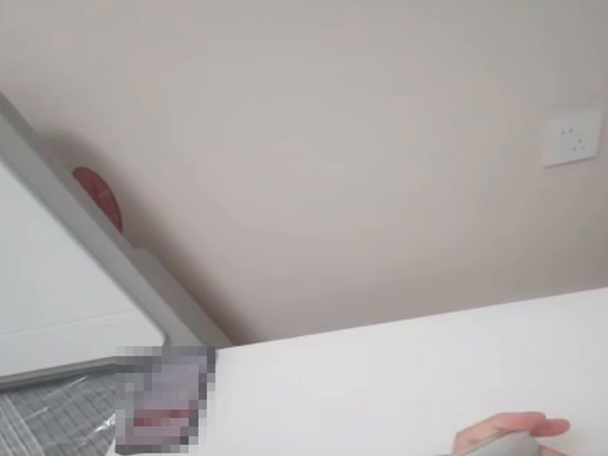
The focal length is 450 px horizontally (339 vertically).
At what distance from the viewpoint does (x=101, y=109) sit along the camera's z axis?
95.6 cm

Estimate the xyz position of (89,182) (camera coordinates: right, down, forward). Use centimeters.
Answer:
(-33.2, -8.3, 80.1)

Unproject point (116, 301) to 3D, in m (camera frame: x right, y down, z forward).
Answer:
(-0.311, 0.168, 0.775)

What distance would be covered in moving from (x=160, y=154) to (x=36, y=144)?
0.961 feet

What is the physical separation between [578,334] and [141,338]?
2.321ft

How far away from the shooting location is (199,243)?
0.935 m

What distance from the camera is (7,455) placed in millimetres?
690

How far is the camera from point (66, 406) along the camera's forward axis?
0.774 meters

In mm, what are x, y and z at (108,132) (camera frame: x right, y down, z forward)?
(-345, -211, 945)

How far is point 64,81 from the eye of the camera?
96.6 cm

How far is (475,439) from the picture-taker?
194mm

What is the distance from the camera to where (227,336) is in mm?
924

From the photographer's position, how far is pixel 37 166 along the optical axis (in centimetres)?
66.9

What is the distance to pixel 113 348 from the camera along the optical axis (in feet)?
2.653
